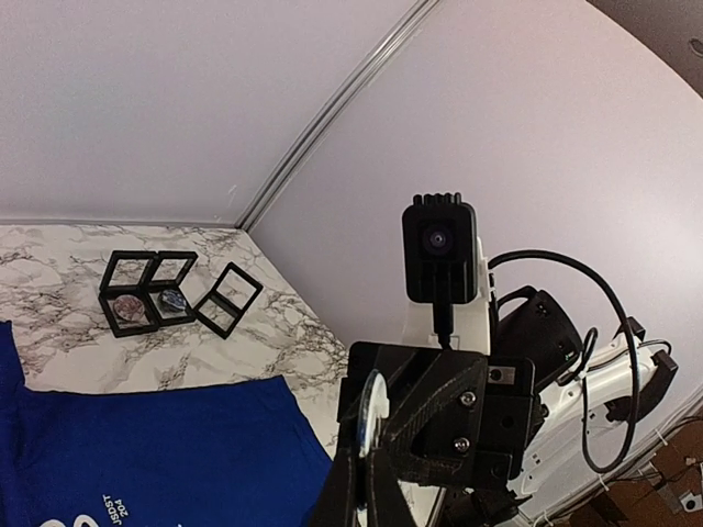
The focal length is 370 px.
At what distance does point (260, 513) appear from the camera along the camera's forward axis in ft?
1.128

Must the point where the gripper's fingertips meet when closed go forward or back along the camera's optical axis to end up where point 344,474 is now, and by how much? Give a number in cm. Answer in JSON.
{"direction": "back", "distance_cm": 1.7}

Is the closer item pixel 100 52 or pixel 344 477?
pixel 344 477

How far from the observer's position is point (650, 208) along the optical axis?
1.855ft

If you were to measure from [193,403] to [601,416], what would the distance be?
1.682 feet

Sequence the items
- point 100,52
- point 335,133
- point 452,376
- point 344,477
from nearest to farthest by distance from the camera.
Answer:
point 344,477 < point 452,376 < point 100,52 < point 335,133

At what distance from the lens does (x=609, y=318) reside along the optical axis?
60.9 centimetres

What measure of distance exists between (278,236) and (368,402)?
0.810 meters

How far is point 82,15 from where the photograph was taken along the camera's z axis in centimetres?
27.8

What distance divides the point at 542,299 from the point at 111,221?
2.078ft

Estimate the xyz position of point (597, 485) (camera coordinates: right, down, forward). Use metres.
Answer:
(0.519, 0.469, 0.597)

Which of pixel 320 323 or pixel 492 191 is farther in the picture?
pixel 320 323

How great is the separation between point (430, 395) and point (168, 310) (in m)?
0.468

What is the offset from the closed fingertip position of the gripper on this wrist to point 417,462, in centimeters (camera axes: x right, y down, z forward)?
(2.0, 1.5, 2.4)

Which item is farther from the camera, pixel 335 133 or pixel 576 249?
pixel 335 133

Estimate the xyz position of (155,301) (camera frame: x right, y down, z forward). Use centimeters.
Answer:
(-29.4, 4.5, 48.0)

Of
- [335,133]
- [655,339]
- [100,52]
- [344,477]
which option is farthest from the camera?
[335,133]

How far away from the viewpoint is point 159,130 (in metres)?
0.507

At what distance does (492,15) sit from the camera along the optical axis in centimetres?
65.1

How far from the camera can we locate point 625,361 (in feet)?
1.030

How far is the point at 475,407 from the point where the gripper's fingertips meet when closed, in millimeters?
78

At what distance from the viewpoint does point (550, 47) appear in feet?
2.007

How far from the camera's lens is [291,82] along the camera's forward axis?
0.648 metres

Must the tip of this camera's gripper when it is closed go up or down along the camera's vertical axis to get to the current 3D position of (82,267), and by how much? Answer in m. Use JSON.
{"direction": "up", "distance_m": 0.057}

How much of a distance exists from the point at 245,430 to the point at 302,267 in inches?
18.75

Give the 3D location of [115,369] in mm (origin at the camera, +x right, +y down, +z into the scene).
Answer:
(-284, 116, 360)

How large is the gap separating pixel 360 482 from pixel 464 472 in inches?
3.41
